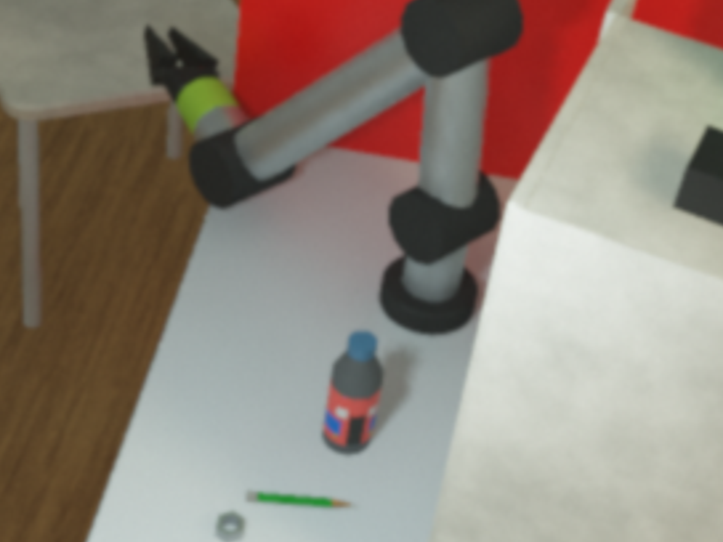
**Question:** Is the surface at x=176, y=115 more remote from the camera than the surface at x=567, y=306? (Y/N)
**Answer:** Y

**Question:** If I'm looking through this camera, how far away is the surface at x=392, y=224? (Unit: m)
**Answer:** 1.52 m

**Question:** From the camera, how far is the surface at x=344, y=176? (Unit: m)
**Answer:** 1.77 m

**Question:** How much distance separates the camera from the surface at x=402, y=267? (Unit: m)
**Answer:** 1.60 m

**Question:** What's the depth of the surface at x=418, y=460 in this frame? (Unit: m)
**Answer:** 1.43 m

